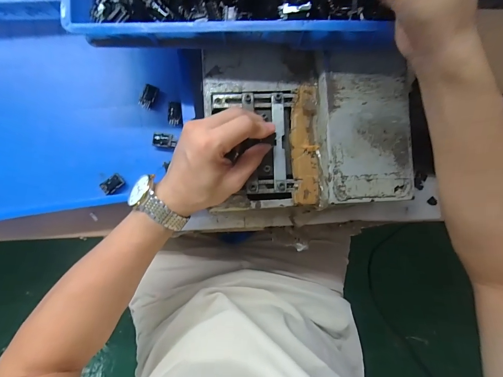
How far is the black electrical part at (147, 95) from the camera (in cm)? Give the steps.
Edges: (153, 85), (144, 107)
Real span ≈ 3.6 cm
Span in the image = √((153 - 144)² + (107 - 85)²) = 24 px
Focal length ≈ 280 px
Depth = focal length × real span / span in the image = 280 × 3.6 / 24 = 42.0 cm
